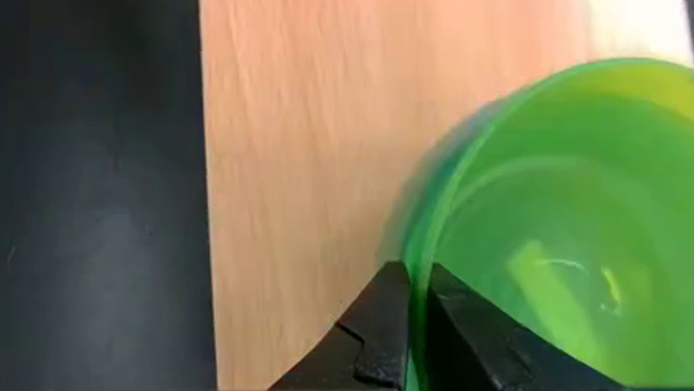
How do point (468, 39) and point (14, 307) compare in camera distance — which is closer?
point (14, 307)

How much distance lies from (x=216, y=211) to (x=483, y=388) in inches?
4.87

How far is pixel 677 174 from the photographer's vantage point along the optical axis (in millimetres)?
153

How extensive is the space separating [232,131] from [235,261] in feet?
0.143

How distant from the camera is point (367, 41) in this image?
7.39 inches

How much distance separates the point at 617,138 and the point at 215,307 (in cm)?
13.7

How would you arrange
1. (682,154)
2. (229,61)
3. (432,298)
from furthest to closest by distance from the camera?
(229,61) > (682,154) > (432,298)

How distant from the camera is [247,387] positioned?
0.160 metres

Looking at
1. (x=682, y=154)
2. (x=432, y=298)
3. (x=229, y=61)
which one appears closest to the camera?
(x=432, y=298)

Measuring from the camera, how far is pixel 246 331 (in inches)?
6.41

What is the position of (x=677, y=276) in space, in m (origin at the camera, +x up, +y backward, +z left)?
(-0.026, -0.156, -0.107)

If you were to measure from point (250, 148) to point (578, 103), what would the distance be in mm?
105

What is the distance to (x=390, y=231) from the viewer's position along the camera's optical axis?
17.7cm

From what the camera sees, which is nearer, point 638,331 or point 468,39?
point 638,331

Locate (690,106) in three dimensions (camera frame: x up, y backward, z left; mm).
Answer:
(27, -147, -104)

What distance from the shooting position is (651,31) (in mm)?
212

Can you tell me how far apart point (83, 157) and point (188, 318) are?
62 mm

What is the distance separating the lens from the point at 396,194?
18.0 centimetres

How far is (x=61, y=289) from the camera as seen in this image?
160 mm

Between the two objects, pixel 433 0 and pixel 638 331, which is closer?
pixel 638 331

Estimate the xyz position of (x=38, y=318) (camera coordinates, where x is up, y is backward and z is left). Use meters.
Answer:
(-0.038, -0.158, 0.094)

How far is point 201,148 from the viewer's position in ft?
0.563

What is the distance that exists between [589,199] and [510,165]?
3.0 centimetres
